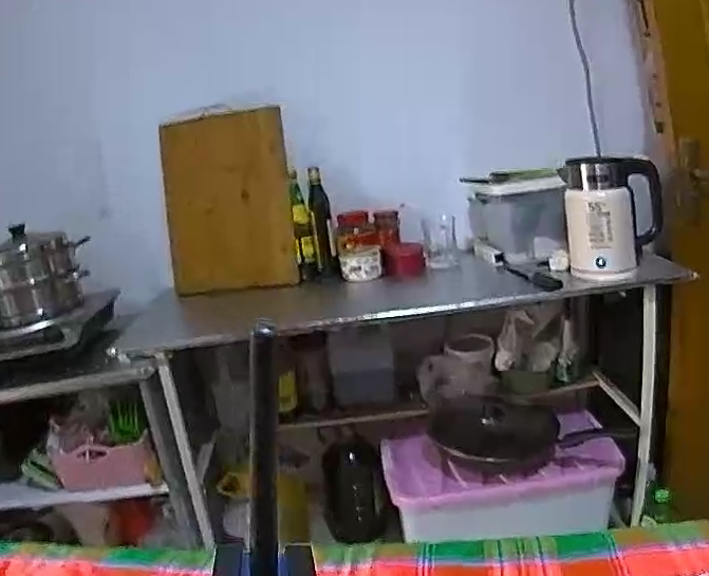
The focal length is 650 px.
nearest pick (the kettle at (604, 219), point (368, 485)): The kettle at (604, 219)
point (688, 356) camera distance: 1.38 m
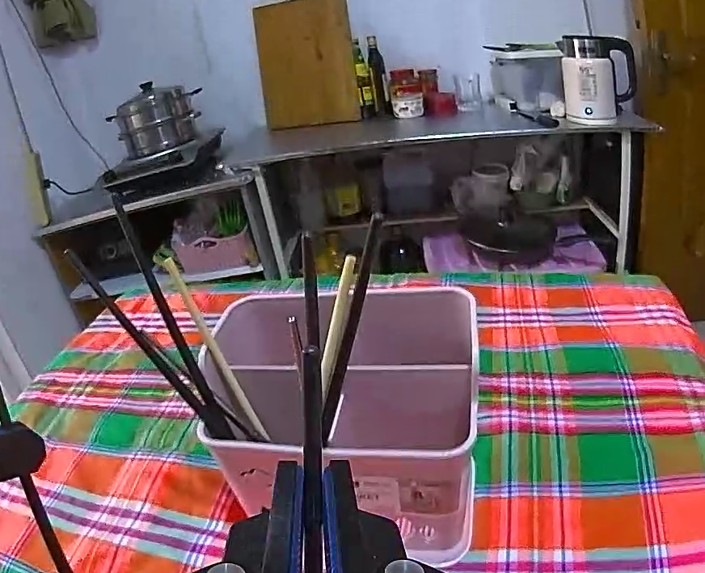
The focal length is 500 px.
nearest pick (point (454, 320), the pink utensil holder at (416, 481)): The pink utensil holder at (416, 481)
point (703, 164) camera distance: 1.23 m
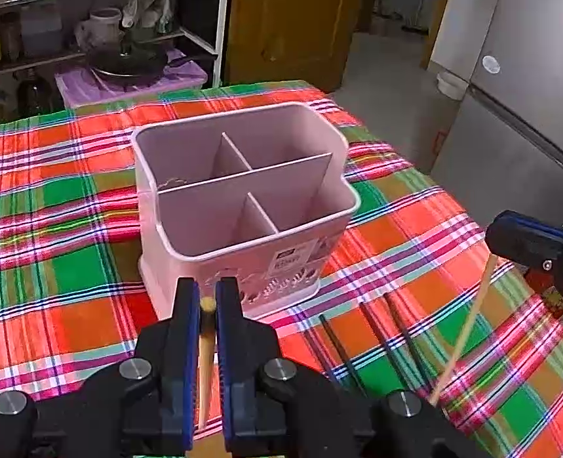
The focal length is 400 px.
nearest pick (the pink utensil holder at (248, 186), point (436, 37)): The pink utensil holder at (248, 186)
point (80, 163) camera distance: 0.42 m
